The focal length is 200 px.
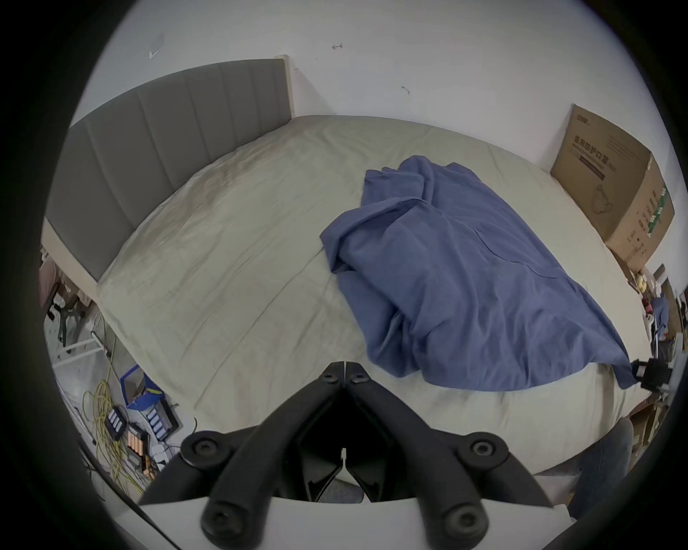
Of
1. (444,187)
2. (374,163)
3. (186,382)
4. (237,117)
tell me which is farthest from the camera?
(237,117)

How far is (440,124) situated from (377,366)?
1.124 m

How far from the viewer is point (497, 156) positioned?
57.3 centimetres

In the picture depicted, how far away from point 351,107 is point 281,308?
3.578 feet

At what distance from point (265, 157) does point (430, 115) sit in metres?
0.840

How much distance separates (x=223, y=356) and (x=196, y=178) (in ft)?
1.756

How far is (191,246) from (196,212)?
0.109 meters

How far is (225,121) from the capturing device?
1.577ft

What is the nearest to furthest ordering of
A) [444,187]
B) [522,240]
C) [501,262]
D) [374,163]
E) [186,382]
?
[186,382]
[501,262]
[522,240]
[444,187]
[374,163]

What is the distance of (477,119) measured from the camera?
26.06 inches

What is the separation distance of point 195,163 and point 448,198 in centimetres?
67.8

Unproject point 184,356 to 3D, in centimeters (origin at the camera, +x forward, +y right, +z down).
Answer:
(16.8, -17.8, 8.9)

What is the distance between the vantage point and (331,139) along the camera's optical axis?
53.8 cm

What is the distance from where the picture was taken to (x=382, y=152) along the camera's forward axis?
46.2cm

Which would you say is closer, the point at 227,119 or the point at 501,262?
the point at 501,262

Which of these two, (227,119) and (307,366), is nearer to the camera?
(307,366)

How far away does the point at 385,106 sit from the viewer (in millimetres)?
771

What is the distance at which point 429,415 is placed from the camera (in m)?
0.144

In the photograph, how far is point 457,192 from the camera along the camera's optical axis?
322mm

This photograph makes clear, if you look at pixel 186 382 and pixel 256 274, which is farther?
pixel 256 274

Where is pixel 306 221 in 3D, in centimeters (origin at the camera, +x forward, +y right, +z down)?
(29.0, -5.6, -8.0)

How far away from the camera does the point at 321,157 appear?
1.451ft

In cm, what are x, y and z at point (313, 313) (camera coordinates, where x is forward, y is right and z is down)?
(20.4, -3.2, 3.8)
